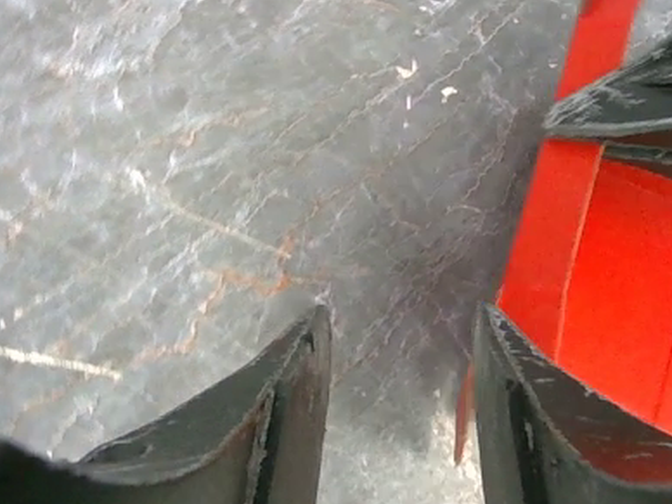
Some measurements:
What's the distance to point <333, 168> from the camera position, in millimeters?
334 mm
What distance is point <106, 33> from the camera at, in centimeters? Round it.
34 cm
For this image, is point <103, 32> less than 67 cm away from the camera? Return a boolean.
true
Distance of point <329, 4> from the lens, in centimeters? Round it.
36 cm
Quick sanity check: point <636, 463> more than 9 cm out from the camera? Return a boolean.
false
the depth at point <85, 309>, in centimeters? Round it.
31 cm
